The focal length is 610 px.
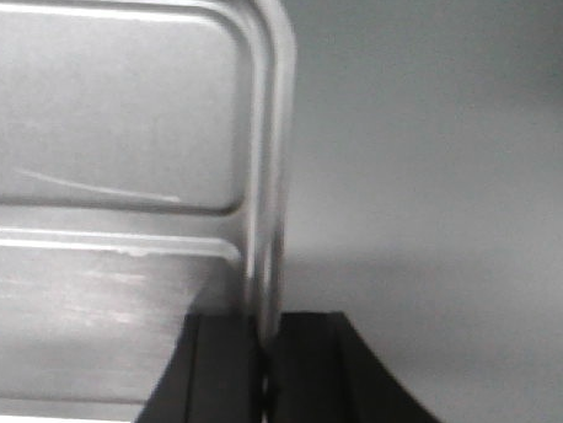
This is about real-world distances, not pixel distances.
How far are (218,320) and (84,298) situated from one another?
1.59 inches

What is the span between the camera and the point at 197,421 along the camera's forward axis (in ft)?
0.24

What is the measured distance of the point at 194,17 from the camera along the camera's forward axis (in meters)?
0.11

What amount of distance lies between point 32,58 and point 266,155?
0.05 m

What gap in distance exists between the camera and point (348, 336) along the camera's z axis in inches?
3.87

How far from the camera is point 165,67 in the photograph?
109 mm

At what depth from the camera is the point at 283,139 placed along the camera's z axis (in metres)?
0.11

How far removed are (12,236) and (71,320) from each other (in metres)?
0.02

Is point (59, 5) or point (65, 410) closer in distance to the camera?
point (59, 5)

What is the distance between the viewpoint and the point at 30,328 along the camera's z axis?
0.409ft

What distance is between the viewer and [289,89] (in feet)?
0.36

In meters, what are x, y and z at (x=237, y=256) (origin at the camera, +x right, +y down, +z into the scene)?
(-0.008, 0.009, 0.117)

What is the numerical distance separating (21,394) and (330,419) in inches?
3.04

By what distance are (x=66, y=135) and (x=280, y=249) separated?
0.150 ft

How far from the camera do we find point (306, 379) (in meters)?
0.10

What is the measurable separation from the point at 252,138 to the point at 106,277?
0.135 ft

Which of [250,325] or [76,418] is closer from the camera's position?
[250,325]

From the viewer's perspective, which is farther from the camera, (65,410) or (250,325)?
(65,410)

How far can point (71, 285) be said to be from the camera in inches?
4.80

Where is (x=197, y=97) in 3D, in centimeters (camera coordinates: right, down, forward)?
(-1.5, -2.1, 11.0)

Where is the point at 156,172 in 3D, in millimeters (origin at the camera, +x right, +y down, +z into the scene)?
(-24, -7, 114)
